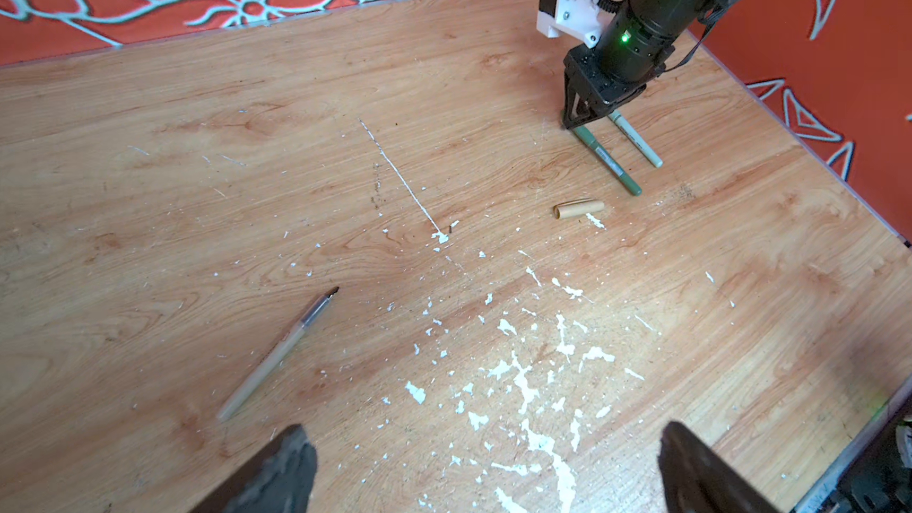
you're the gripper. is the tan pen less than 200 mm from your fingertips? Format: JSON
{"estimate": false}

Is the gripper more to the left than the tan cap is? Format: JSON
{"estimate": true}

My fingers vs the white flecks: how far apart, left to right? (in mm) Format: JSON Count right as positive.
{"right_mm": 37}

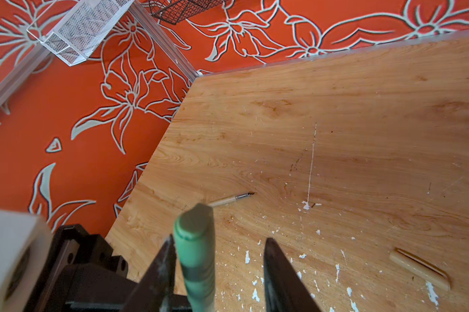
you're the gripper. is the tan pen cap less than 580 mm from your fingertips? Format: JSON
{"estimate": true}

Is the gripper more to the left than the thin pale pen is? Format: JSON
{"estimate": true}

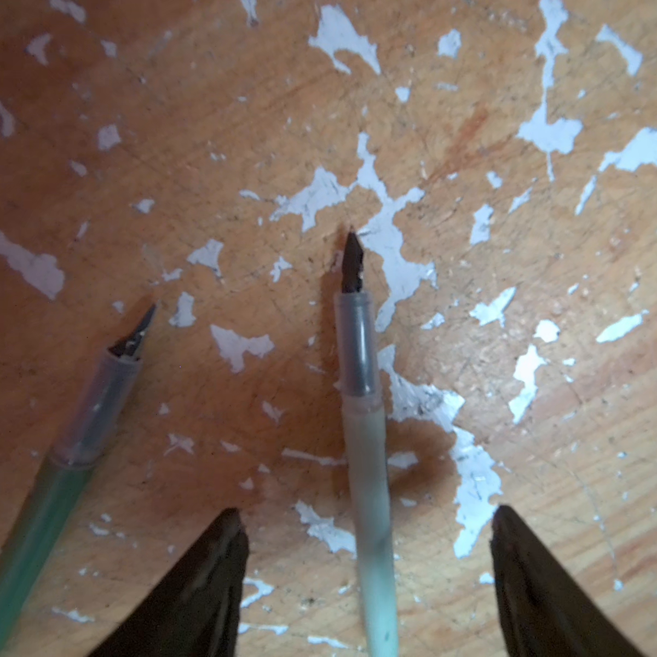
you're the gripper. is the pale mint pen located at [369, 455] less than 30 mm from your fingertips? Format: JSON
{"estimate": true}

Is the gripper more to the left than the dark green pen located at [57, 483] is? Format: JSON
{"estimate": false}

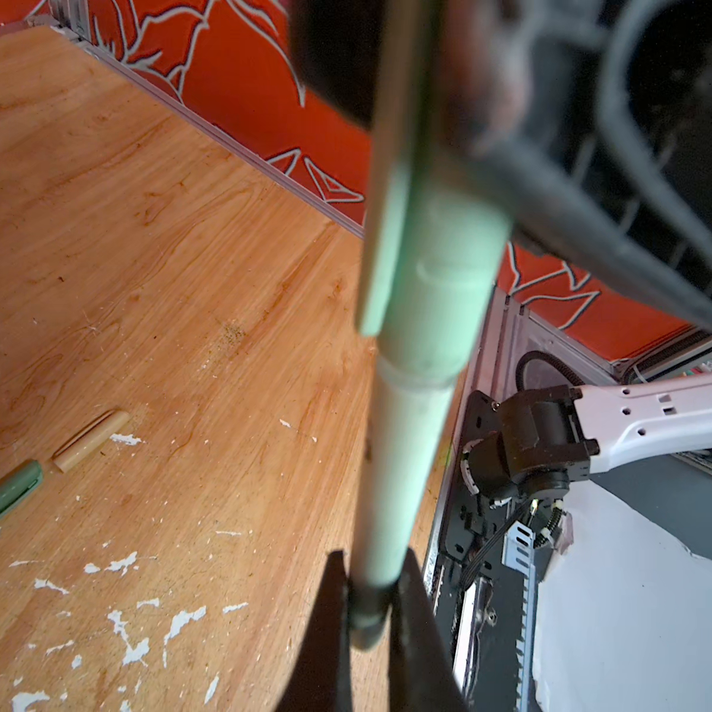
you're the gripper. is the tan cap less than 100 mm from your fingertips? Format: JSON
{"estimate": false}

